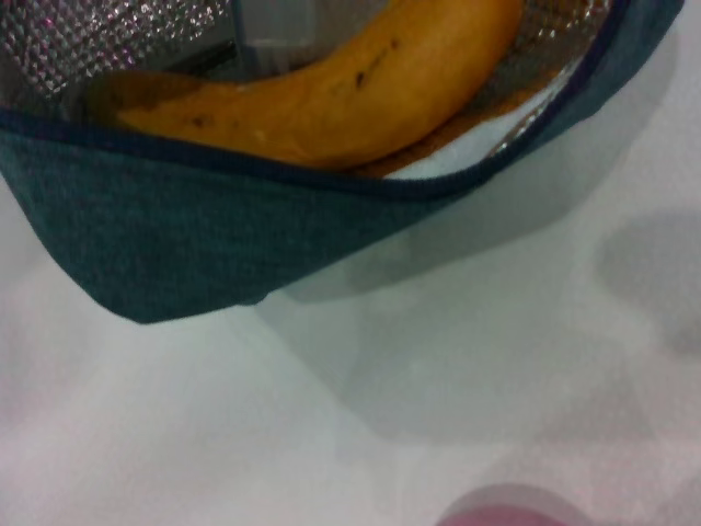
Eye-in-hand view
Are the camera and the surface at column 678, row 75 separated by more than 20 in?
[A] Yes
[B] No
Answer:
B
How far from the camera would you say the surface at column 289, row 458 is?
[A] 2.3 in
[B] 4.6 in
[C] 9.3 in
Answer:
C
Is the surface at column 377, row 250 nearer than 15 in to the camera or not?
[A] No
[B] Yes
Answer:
B
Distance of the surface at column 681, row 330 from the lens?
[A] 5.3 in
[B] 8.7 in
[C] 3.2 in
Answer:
B
